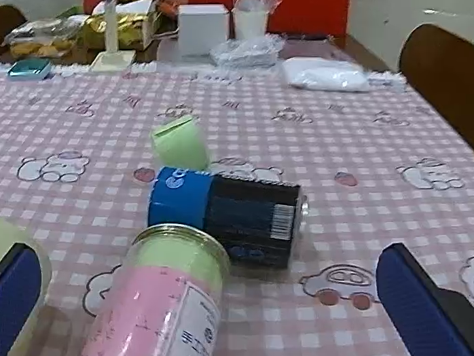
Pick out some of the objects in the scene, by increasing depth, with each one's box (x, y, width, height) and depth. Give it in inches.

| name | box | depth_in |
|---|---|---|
| blue and black can | [148, 167, 154, 101] | 11.2 |
| light green cup | [152, 115, 58, 56] | 15.7 |
| white plastic bag | [281, 58, 90, 34] | 26.3 |
| white plastic bag | [210, 35, 74, 34] | 29.1 |
| white box | [178, 4, 52, 53] | 31.8 |
| white paper cup | [232, 10, 37, 30] | 32.2 |

